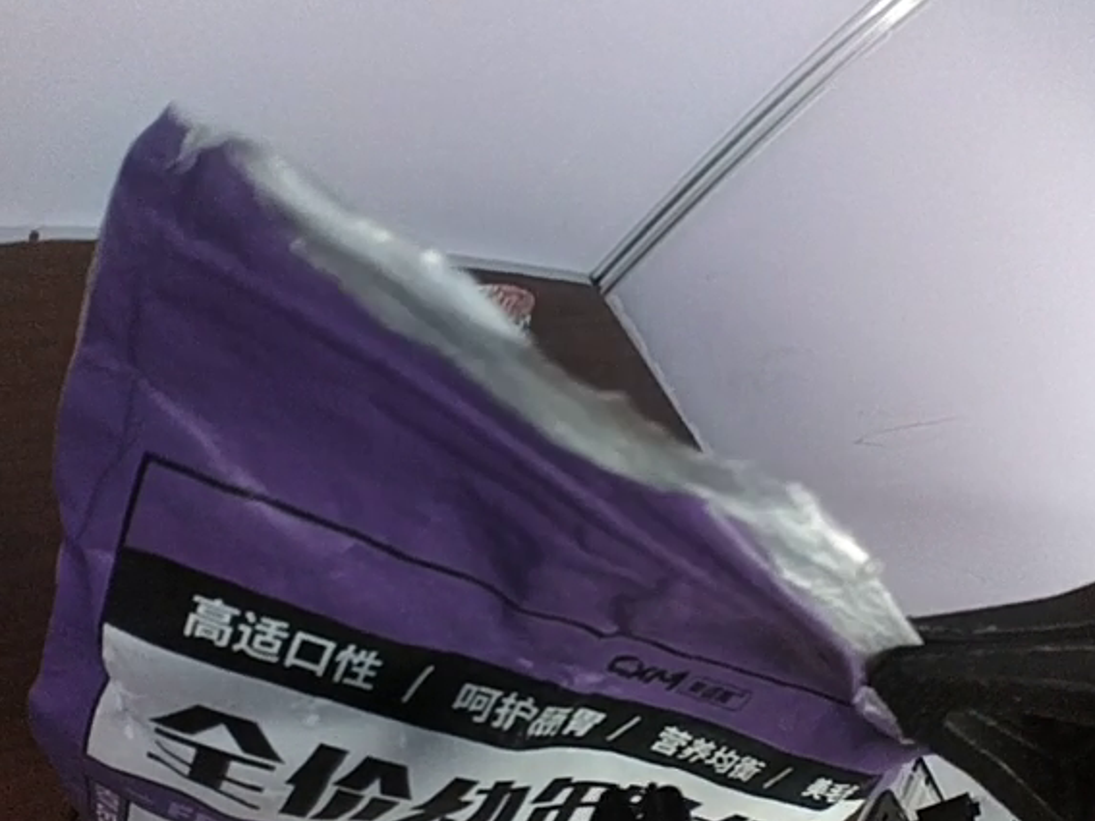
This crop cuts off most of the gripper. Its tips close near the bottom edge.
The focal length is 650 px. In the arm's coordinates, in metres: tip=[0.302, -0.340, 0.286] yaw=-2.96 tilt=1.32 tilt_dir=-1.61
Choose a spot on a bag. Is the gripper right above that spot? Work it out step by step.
Bag: pixel (398, 595)
Where the gripper would land: (639, 817)
Gap right in the image ~ -0.044 m
Gap up in the image ~ 0.026 m
Image right, in the arm's axes = (cos(yaw), sin(yaw)) = (cos(-2.96), sin(-2.96)) = (-0.984, -0.181)
Image up, in the arm's axes = (-sin(yaw), cos(yaw)) = (0.181, -0.984)
Move = gap right * image right + gap up * image up = -0.044 * (-0.984, -0.181) + 0.026 * (0.181, -0.984) = (0.048, -0.018) m
Goal = tip + move = (0.302, -0.340) + (0.048, -0.018) = (0.350, -0.358) m
Length of the move = sqrt(0.048**2 + (-0.018)**2) = 0.051 m
Lined up (within 0.02 m)? 0.051 >= 0.02, so no
